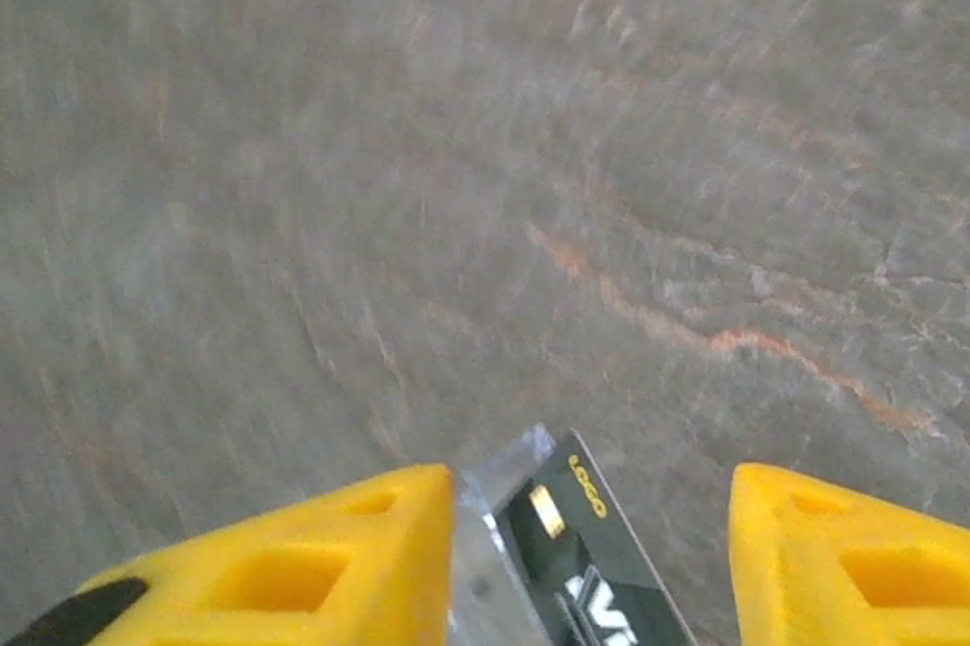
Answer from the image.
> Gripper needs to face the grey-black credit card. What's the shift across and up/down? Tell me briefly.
About 0.005 m to the right and 0.091 m down.
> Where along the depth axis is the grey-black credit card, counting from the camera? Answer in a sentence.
That's 0.175 m.
